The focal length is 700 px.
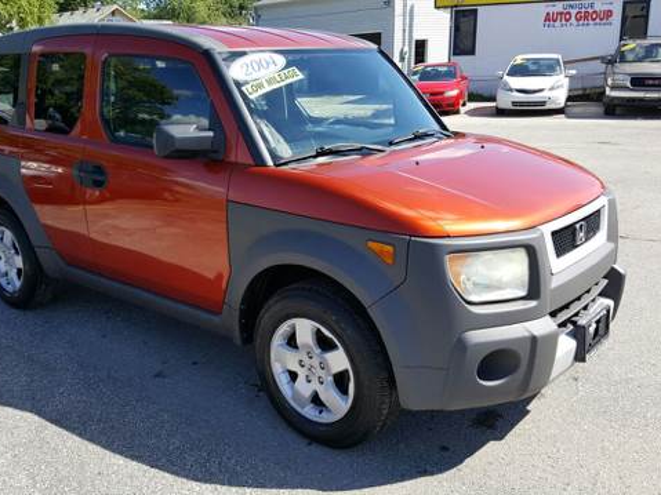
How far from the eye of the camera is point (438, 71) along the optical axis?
69.2ft

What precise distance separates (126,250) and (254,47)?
1.36 m

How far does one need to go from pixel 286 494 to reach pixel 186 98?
79.1 inches

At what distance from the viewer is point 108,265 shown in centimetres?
416

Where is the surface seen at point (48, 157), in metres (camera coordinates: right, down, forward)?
(-1.77, -0.57, 4.29)

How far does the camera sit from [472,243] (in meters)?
2.75

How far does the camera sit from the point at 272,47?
3.73 meters

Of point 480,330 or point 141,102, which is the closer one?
point 480,330

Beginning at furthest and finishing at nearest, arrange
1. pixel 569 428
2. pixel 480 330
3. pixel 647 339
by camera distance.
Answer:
pixel 647 339 → pixel 569 428 → pixel 480 330

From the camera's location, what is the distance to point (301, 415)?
3.33 meters

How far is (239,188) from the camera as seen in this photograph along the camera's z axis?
3292 millimetres

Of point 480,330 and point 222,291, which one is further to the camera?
point 222,291

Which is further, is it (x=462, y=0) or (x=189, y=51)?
(x=462, y=0)

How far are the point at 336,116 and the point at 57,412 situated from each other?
2162mm

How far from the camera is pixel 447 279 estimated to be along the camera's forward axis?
2726 millimetres

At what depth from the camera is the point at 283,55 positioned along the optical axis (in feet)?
12.3

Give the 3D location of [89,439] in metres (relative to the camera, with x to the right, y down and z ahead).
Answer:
(-1.18, 0.94, 3.33)

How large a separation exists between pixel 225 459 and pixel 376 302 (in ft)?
3.45

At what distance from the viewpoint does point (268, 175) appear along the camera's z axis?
3.21 metres

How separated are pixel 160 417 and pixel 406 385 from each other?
139 centimetres

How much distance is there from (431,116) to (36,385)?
2.83 m

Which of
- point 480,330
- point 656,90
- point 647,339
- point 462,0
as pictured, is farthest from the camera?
point 462,0

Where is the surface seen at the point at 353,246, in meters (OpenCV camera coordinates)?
(0.10, -0.01, 2.91)
